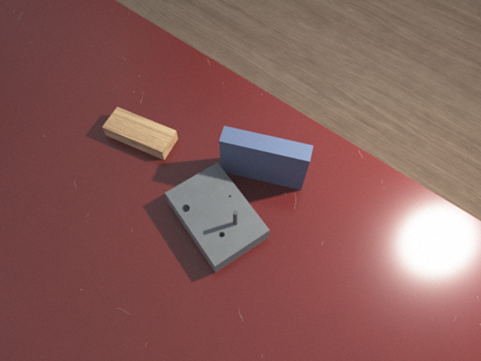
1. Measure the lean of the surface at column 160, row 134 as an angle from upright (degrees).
90
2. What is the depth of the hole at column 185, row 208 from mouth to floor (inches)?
0.3
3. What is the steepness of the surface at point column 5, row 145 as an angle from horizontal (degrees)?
0
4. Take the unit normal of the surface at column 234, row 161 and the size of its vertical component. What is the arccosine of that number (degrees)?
90
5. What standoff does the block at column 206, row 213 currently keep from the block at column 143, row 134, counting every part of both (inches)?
2.9
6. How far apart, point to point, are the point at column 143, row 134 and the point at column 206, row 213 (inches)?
7.6
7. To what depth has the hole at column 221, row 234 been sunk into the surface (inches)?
0.5
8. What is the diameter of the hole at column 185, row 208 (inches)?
0.5
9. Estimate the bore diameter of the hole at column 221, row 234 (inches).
0.4
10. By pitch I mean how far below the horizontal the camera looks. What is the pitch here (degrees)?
62
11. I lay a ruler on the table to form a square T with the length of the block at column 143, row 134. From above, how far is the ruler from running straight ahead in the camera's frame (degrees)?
25
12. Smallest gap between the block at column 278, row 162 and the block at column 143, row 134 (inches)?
3.8
